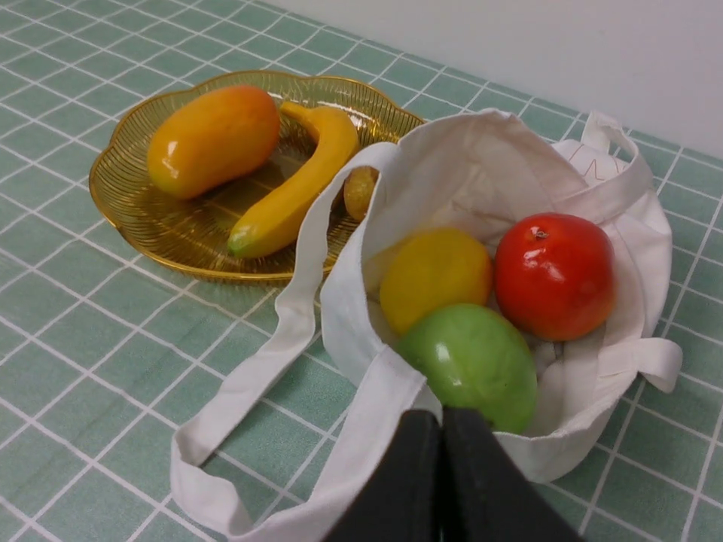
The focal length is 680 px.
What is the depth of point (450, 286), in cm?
38.9
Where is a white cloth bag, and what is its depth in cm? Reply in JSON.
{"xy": [475, 174], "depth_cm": 46.3}
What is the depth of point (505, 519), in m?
0.080
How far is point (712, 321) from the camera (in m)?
0.479
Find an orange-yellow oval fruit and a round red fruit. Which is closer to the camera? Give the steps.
Orange-yellow oval fruit: pixel (214, 140), depth ≈ 49.8 cm
Round red fruit: pixel (556, 253), depth ≈ 39.0 cm
Compare the depths: 39.0 < 49.8
Answer: round red fruit
